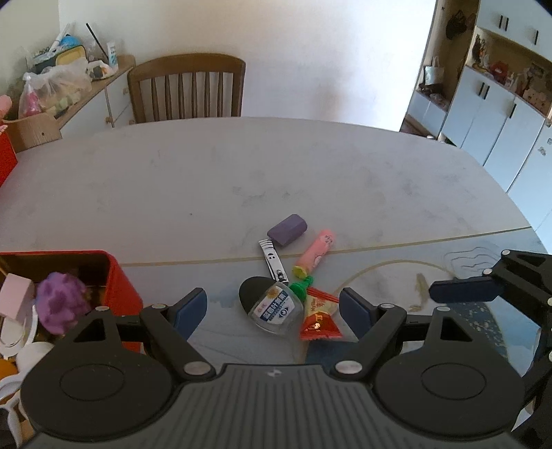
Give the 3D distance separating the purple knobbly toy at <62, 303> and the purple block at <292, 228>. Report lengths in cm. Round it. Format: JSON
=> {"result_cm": 22}
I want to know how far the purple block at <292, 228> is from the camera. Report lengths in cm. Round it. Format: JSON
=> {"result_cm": 25}
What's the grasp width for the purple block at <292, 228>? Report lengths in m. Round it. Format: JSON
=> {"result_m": 0.02}
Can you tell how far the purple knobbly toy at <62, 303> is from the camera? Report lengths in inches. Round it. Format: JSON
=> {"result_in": 5}
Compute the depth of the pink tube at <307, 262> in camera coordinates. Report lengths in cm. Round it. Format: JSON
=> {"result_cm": 23}
